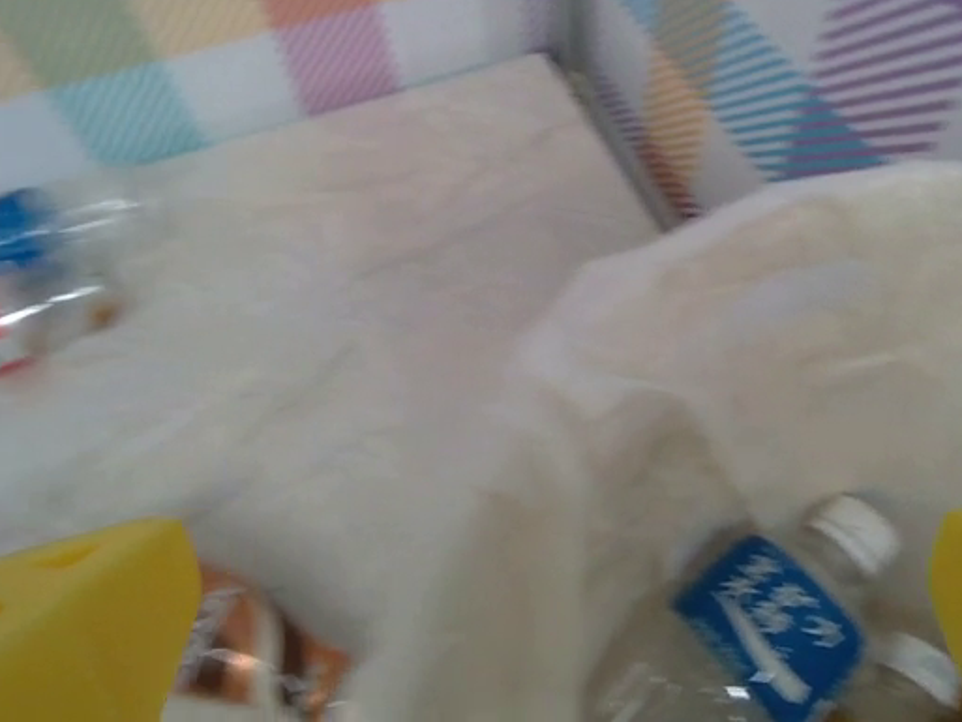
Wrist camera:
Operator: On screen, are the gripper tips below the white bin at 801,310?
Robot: Yes.
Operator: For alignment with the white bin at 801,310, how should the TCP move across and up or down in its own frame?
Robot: To line the gripper up with the white bin at 801,310 in its own frame, it should move 2.7 in to the right and 1.0 in down.
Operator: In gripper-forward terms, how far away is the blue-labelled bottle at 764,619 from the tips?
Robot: Estimated 4.8 in.
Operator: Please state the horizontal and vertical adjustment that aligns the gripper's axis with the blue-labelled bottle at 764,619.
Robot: Move 3.1 in to the right and 6.5 in down to align with the blue-labelled bottle at 764,619.
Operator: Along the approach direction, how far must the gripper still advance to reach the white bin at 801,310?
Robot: 4.4 in in the pointing direction.
